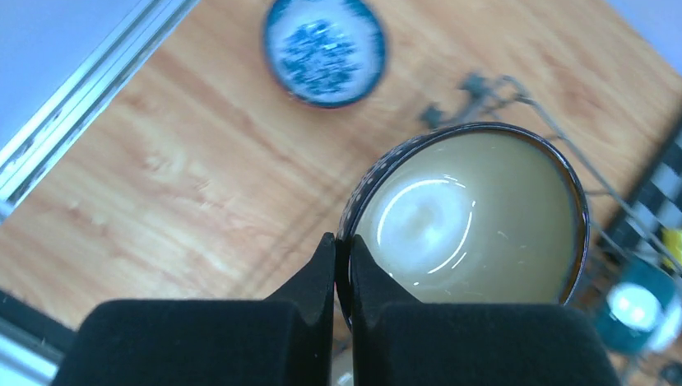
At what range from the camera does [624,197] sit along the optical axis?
18.69 inches

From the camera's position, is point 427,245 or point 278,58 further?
point 278,58

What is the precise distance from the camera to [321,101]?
0.332 meters

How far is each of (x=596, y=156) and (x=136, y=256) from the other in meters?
0.574

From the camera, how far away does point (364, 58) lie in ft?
1.195

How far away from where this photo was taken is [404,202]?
174mm

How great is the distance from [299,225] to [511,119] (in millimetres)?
300

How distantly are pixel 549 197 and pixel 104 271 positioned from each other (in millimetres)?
376

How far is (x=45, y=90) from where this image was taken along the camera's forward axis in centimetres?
34.7

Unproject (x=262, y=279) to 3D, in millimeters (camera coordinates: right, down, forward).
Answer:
(-82, 90, 372)

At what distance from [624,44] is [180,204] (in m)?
0.625

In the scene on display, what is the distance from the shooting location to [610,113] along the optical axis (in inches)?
19.11

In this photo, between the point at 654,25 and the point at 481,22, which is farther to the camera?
the point at 654,25

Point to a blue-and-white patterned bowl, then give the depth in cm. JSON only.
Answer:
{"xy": [325, 48], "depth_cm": 37.1}

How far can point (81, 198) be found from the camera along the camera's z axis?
1.113ft

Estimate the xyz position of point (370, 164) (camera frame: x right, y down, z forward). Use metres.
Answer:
(0.034, -0.033, 0.405)

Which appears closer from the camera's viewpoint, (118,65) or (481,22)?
(118,65)

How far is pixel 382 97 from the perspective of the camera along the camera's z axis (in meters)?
0.413
